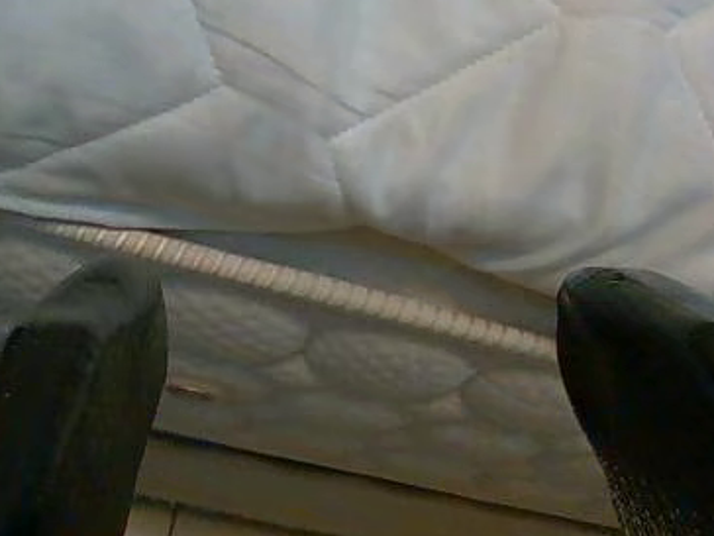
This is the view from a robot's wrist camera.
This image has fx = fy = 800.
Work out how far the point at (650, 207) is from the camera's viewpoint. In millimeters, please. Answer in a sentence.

In camera coordinates, the point at (650, 207) has a depth of 250mm.

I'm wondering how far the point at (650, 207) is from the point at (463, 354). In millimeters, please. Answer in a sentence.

The distance separating the point at (463, 354) and the point at (650, 207) is roughly 94mm.

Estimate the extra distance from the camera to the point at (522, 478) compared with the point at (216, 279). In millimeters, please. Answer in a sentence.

The point at (522, 478) is more remote from the camera than the point at (216, 279) by 164mm.

